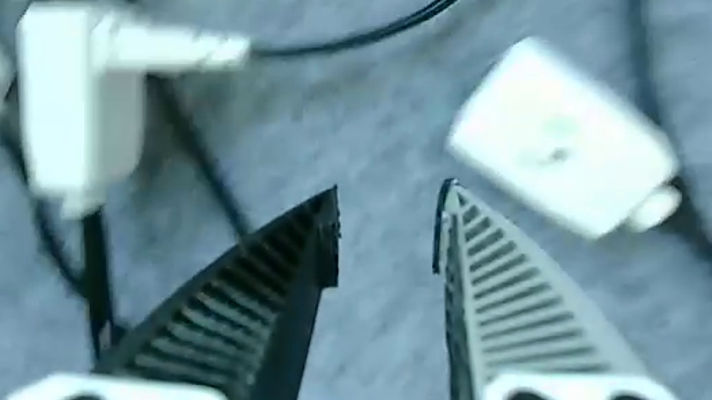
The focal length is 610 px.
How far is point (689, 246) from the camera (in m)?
0.172
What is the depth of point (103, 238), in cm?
19.7
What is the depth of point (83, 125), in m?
0.170
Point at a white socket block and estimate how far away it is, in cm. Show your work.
Location: (564, 139)
Edge pixels: (480, 84), (666, 217)
Apparent size = sqrt((666 - 480)**2 + (217 - 84)**2) = 229 px
Physical size ~ 6.0 cm
Distance = focal length * physical size / apparent size = 610 * 6.0 / 229 = 16.0 cm
